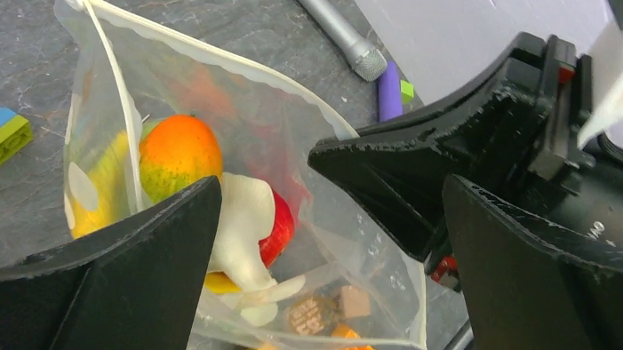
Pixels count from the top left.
Operator: With pixel x growing to the right, is the x of the orange-green mango near [177, 156] minus the x of the purple stick near [388, 95] negative or positive?
A) negative
B) positive
Robot: A) negative
Operator: If the red tomato near [282, 225] were exchanged with the orange-green mango near [177, 156], would the red tomato near [282, 225] have to travel leftward in the camera's view?
A) no
B) yes
Robot: B) yes
Operator: Does the purple stick near [388, 95] fall short of being as far from the camera as the red tomato near [282, 225]?
A) no
B) yes
Robot: A) no
Operator: If depth keying removed only the more distant of the orange-green mango near [177, 156] and the purple stick near [388, 95], would the purple stick near [388, 95] stay in the picture?
A) yes
B) no
Robot: B) no
Operator: Quick one, camera's view: which side of the purple stick near [388, 95] is closer to the gripper, right or left?
A) right
B) left
Robot: B) left
